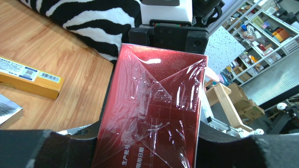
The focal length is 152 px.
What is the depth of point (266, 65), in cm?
379.9
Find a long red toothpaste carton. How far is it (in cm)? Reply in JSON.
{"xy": [157, 105], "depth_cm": 7.8}
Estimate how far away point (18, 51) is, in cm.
39.9
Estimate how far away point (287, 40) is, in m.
3.449
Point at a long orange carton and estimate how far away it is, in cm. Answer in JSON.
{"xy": [28, 78], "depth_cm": 33.3}
